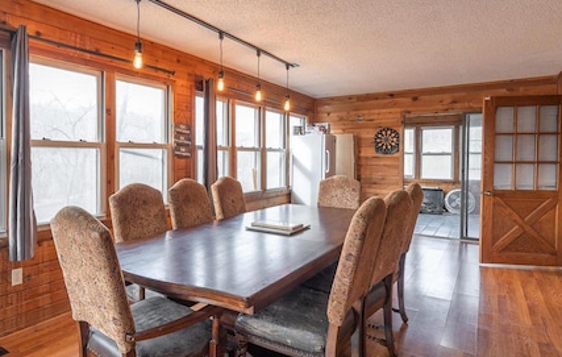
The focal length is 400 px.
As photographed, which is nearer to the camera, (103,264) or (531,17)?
(103,264)

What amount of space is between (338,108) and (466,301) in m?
4.30

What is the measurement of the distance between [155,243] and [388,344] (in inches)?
62.6

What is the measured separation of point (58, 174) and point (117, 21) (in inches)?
53.4

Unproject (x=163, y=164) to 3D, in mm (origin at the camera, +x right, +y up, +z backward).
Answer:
(-1217, 151, -4011)

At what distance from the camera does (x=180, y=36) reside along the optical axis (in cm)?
367

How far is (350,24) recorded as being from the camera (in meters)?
3.49

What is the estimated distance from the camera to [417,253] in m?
5.57

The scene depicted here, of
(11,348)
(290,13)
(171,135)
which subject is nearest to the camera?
(11,348)

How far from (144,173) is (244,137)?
201cm

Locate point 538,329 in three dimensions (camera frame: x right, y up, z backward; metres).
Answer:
(1.87, -1.12, -3.25)

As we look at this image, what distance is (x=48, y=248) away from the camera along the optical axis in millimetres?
2838

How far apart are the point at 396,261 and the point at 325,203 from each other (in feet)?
5.78

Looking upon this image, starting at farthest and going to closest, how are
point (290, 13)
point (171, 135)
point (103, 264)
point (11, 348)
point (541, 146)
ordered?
point (541, 146) > point (171, 135) > point (290, 13) > point (11, 348) > point (103, 264)

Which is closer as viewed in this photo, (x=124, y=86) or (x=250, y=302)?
(x=250, y=302)

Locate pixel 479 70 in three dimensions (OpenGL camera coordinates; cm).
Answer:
(247, 137, -548)

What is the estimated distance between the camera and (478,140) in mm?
8686

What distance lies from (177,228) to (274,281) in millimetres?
1396

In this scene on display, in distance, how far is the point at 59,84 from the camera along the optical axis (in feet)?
9.81

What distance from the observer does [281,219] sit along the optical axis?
129 inches

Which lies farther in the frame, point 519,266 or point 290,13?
point 519,266

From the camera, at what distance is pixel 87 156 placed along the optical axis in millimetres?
3235

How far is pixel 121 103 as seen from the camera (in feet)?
11.6
